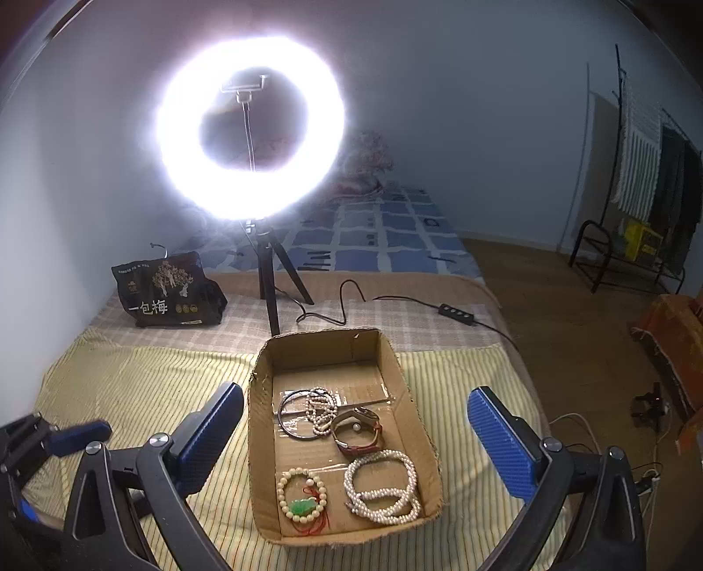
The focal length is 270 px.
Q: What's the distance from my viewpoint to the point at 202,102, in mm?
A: Relative to the camera, the point at 202,102 sits at a depth of 261 mm.
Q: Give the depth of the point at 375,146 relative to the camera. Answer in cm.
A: From the lens, the point at 375,146 is about 96.1 cm away.
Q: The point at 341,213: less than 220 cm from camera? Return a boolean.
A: true
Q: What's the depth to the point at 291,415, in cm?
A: The distance between the lens and the point at 291,415 is 32.5 cm.
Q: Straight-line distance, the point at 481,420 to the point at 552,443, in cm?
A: The real-world distance between the point at 481,420 and the point at 552,443 is approximately 3.4 cm.
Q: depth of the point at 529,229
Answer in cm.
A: Relative to the camera, the point at 529,229 sits at a depth of 158.6 cm.
